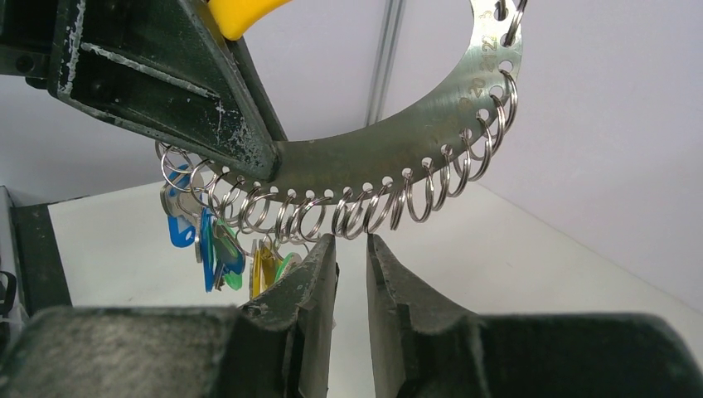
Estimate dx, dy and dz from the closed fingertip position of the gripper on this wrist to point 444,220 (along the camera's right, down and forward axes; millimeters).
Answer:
(159, 19, 472)

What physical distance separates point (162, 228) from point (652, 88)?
71.6 centimetres

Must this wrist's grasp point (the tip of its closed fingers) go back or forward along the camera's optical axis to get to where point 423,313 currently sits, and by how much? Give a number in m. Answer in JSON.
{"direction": "back", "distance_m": 0.078}

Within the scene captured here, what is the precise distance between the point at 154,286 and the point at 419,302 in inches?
17.01

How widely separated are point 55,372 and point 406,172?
0.11 meters

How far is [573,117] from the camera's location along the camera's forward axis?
1.889 ft

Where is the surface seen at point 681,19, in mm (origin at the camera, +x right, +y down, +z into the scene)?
(422, -232, 457)

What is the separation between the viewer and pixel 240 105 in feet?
0.43

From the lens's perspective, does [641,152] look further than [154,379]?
Yes

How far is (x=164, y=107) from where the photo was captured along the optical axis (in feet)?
0.45

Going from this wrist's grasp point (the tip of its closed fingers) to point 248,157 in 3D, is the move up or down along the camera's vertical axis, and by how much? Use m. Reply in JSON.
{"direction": "up", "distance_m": 0.033}

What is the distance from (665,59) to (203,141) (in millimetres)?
609

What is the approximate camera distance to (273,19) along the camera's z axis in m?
0.64

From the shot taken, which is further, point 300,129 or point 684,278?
point 300,129

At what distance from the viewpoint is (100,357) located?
0.101 ft

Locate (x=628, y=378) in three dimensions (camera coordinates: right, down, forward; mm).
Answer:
(23, 15, 30)

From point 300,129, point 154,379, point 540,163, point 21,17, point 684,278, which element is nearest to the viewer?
point 154,379

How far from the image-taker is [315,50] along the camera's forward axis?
73.3cm

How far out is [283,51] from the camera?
689 millimetres

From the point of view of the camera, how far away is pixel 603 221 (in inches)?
22.74

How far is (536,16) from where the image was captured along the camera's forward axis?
1.905ft

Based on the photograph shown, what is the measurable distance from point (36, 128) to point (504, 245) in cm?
72.6

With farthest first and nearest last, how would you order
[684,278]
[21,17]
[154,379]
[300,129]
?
1. [300,129]
2. [684,278]
3. [21,17]
4. [154,379]

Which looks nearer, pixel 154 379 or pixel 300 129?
pixel 154 379

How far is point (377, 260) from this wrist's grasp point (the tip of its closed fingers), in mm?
41

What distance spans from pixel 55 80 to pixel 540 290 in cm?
56.3

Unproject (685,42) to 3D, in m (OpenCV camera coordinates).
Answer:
(0.429, -0.203, 0.459)
